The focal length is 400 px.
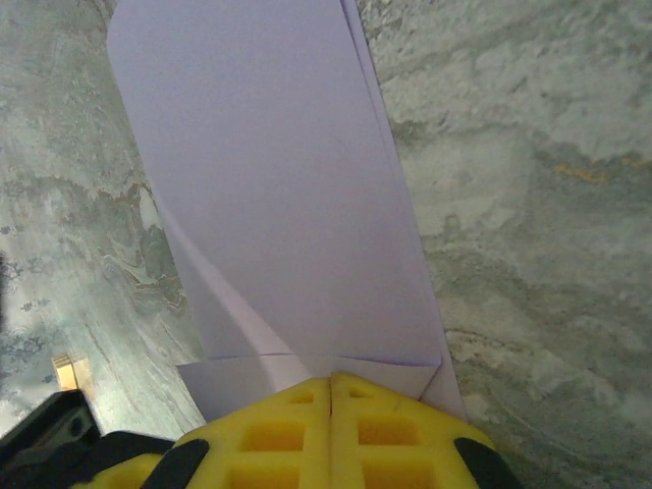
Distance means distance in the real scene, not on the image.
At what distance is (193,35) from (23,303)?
642mm

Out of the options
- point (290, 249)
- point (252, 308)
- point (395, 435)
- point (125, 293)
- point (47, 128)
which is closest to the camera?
point (395, 435)

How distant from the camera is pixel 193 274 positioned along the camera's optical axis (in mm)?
141

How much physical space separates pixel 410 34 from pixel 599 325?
0.163 feet

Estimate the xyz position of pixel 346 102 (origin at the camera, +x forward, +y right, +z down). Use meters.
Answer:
(0.073, 0.004, -0.026)

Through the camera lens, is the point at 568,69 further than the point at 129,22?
No

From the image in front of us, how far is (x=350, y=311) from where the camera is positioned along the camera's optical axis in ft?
0.281

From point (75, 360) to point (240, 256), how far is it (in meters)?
0.412

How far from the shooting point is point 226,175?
0.356 ft

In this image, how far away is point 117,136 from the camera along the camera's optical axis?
167 mm

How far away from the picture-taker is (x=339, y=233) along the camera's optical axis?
0.082 m

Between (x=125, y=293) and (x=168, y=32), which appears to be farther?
(x=125, y=293)

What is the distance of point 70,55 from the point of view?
188mm

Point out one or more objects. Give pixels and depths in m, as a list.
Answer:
- folded lilac paper (285, 204): 0.093 m

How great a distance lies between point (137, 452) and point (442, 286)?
99 mm

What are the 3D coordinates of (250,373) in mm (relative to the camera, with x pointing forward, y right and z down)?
(126, -25, 41)

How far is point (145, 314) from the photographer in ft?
0.646

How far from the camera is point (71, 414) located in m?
0.137
